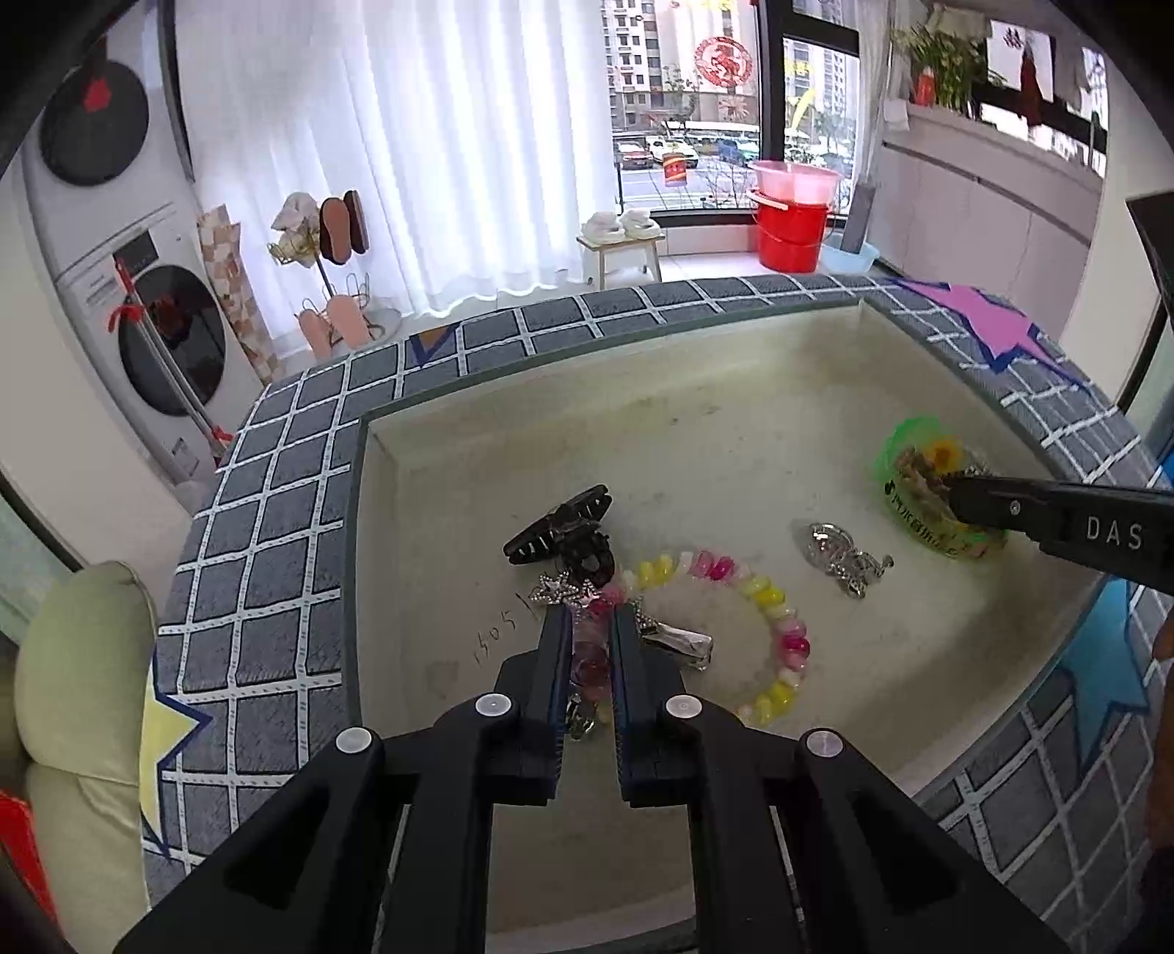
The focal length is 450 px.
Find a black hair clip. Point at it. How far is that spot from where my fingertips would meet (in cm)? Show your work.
Where the fingertips would meet: pixel (590, 619), depth ~ 13.1 cm
Black hair clip: pixel (569, 531), depth ~ 15.2 cm
Forward = object depth - fingertip depth = 15.2 - 13.1 = 2.1 cm
Right of the fingertips ~ -0.7 cm
Down from the fingertips ~ -2.5 cm
Total distance = sqrt(forward**2 + right**2 + down**2) = sqrt(2.1**2 + (-0.7)**2 + (-2.5)**2) = 3.3 cm
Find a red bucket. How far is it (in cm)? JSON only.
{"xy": [789, 230], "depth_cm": 141.2}
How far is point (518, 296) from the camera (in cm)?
162.1
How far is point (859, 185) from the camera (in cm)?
133.8
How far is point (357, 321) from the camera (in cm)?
137.5
